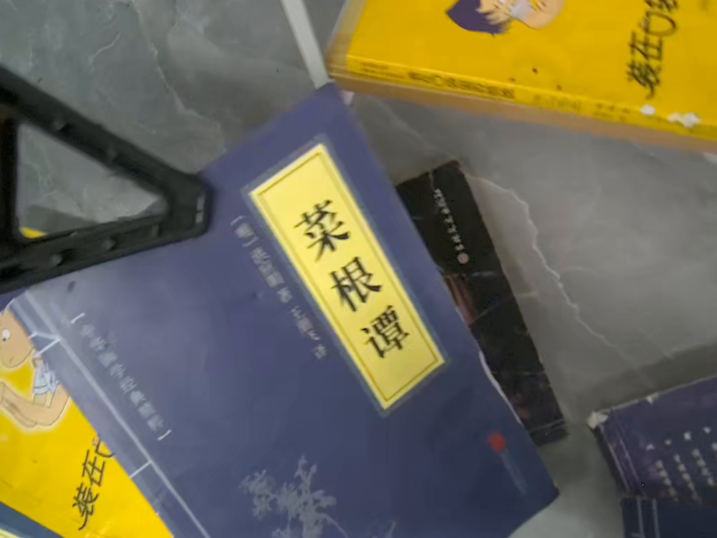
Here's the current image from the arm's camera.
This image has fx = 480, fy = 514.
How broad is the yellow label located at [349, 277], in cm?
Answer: roughly 3.0 centimetres
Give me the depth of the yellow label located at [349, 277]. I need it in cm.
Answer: roughly 17.5 centimetres
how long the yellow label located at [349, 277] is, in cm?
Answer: roughly 9.0 centimetres
